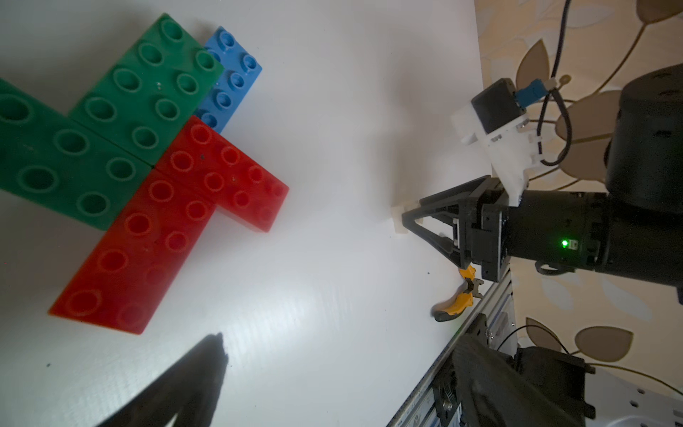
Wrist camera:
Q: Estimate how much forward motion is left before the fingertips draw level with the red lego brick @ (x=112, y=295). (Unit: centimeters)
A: 1.1
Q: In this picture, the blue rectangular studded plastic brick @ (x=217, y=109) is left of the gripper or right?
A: left
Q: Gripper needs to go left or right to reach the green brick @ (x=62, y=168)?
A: left
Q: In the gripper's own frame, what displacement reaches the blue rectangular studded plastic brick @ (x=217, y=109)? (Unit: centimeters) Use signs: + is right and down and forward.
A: [-7.4, -7.5, 9.2]
